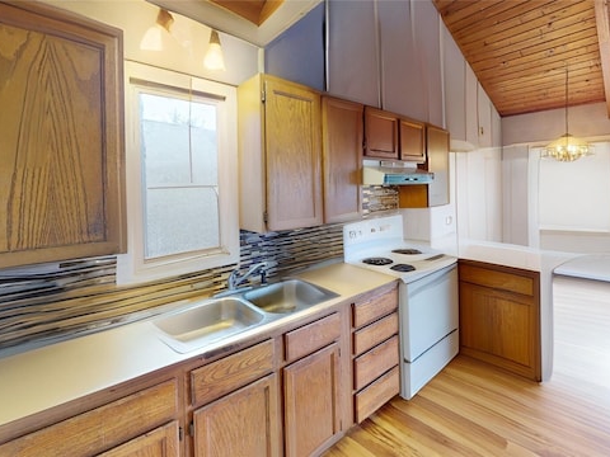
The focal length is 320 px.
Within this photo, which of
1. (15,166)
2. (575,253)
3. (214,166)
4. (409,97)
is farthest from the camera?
(575,253)

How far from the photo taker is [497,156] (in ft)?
11.3

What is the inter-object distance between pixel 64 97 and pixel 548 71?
5.01 meters

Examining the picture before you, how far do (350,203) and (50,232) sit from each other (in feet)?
5.28

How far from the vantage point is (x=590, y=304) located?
152 inches

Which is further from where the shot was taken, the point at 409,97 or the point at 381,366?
the point at 409,97

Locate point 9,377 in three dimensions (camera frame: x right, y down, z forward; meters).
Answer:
(-0.97, 0.50, 1.16)

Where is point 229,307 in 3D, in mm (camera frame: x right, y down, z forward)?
(-410, 441, 1839)

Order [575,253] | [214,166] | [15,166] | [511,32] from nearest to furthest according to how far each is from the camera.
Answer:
[15,166], [214,166], [511,32], [575,253]

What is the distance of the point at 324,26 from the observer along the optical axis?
2.24m

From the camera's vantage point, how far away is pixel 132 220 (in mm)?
1654

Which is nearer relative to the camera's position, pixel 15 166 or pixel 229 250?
pixel 15 166

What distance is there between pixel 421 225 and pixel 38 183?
2.74 metres

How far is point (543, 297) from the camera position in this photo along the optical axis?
2.29 metres

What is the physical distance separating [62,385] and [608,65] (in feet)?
17.4

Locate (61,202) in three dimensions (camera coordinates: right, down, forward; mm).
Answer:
(-790, -85, 1132)

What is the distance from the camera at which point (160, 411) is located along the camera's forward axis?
1186 mm

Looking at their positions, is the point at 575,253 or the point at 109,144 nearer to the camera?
the point at 109,144

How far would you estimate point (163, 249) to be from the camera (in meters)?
1.78

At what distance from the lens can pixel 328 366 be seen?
1728 millimetres

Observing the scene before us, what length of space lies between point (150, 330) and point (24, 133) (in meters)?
0.88

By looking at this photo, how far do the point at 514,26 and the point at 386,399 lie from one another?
404 centimetres

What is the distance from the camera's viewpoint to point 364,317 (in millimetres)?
1925
